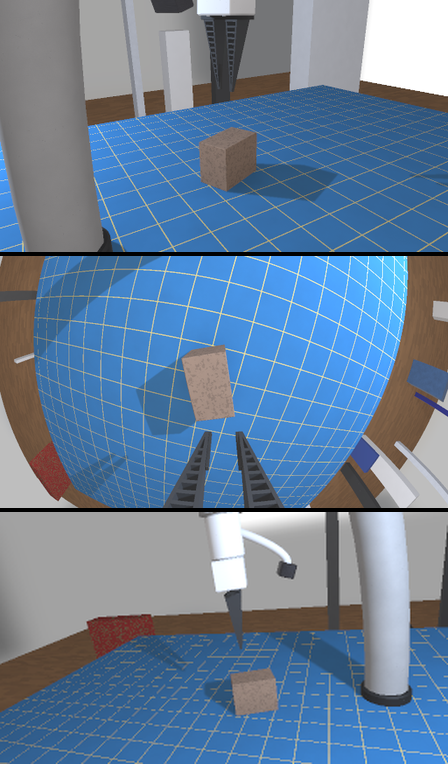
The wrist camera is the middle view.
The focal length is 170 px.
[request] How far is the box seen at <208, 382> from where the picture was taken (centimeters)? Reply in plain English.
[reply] Close to 20.2 cm.
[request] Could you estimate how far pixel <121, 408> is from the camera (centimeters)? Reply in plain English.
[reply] 29.3 cm from the camera.
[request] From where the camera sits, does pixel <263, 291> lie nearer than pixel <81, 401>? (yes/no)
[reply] yes
